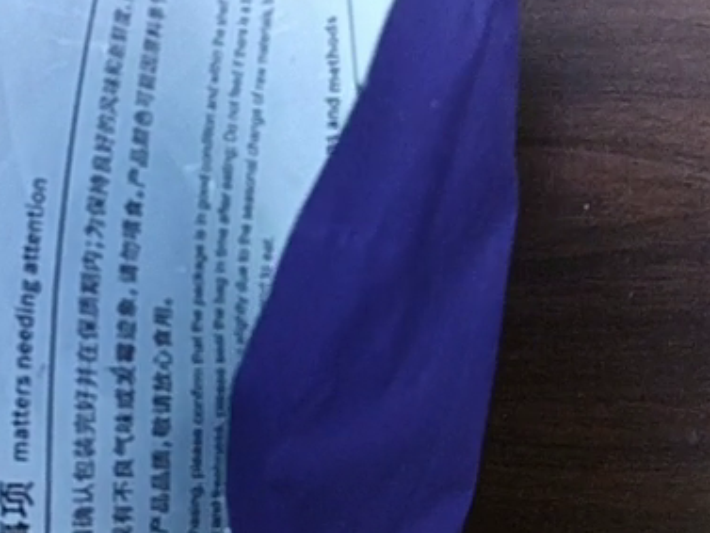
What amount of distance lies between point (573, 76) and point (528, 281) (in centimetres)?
5.2

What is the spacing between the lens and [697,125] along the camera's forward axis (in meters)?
0.134

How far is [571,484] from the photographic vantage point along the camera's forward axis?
0.132 metres

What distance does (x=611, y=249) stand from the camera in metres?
0.137

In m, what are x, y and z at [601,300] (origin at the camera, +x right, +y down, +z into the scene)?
(0.055, 0.007, 0.136)

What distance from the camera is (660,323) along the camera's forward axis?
0.131m

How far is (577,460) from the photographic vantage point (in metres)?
0.132

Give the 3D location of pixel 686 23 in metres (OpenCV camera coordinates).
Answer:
(0.083, -0.061, 0.137)

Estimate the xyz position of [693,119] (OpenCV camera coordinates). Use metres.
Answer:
(0.080, -0.035, 0.134)

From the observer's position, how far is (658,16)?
14.0 centimetres

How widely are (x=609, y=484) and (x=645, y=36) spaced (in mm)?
106

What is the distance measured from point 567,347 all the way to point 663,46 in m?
0.077

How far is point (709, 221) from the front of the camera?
0.130 metres

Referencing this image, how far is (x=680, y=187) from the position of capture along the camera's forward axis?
0.437 feet

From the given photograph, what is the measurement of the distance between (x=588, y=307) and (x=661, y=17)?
2.96 inches

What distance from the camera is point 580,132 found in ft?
0.470
